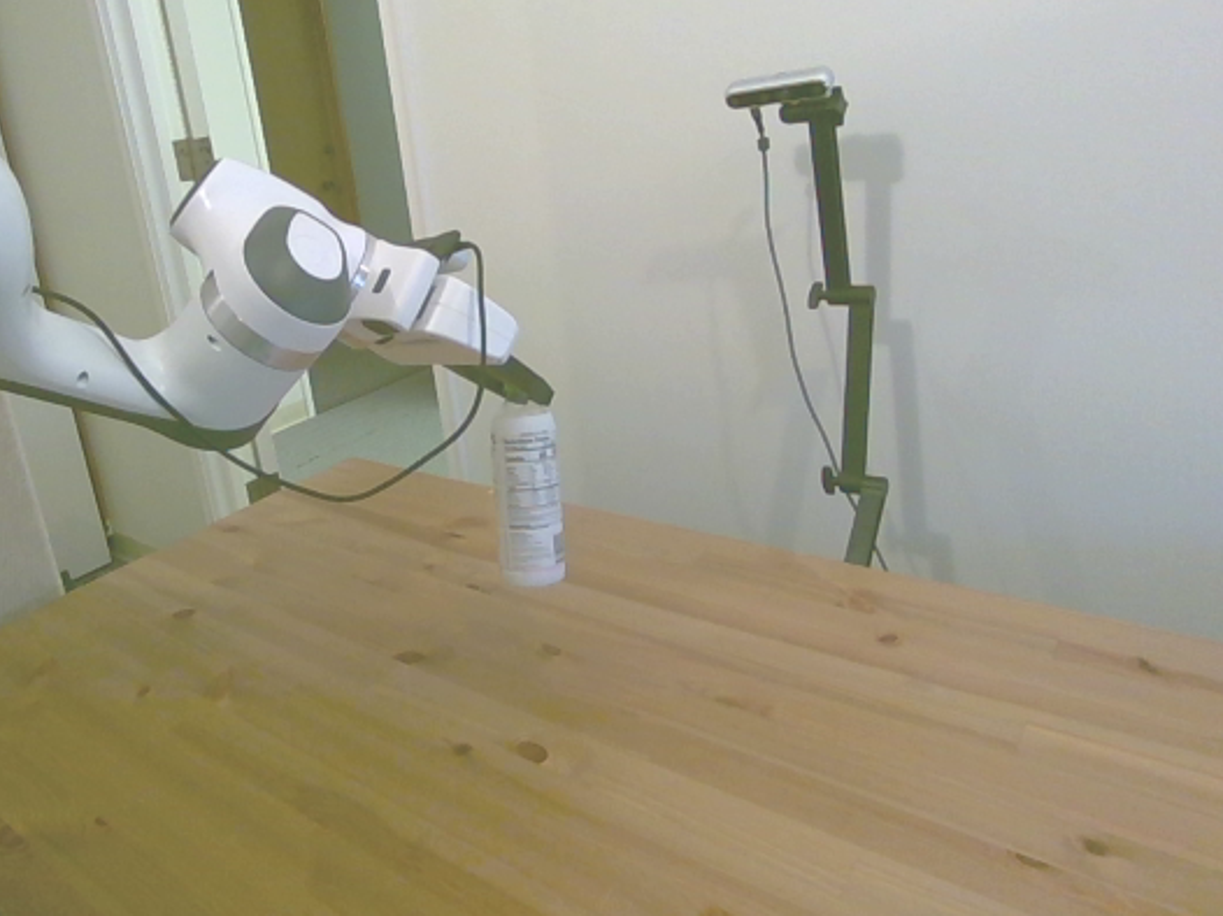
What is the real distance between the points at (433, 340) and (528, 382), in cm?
11.1
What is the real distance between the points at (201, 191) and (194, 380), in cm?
13.5
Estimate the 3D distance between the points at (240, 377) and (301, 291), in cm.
7.7
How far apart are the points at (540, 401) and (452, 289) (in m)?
0.172
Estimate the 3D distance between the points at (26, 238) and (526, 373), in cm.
43.1
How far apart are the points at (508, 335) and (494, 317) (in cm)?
1.8
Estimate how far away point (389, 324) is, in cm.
69.0
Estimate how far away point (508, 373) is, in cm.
79.6
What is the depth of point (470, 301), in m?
0.700
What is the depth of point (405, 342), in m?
0.788
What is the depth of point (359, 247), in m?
0.716
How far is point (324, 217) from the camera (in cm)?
70.5
